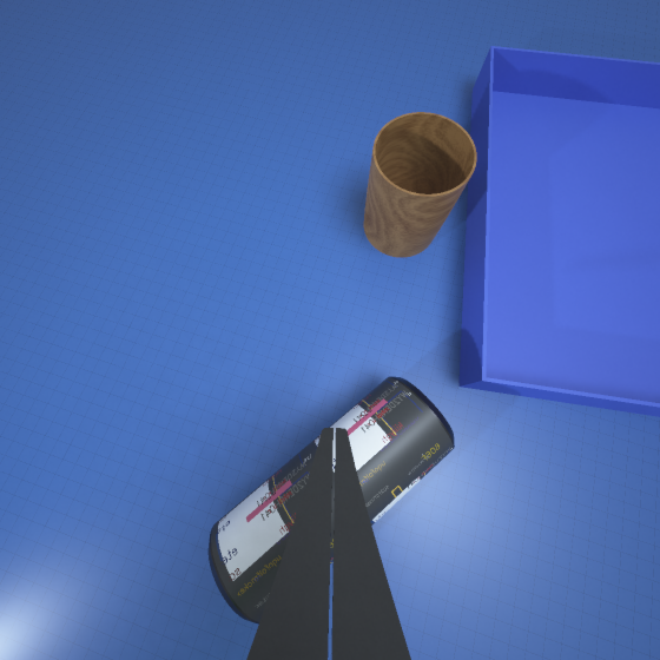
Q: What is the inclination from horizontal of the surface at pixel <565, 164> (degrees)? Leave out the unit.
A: 0
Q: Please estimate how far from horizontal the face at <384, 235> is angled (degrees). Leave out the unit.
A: 88
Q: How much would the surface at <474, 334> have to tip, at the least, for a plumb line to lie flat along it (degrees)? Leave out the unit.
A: 0
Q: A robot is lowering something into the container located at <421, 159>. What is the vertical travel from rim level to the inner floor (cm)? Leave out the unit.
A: 6.6
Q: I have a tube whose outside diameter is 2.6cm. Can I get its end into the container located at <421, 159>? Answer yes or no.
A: Yes.
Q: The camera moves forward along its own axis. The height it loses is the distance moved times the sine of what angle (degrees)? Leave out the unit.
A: 74
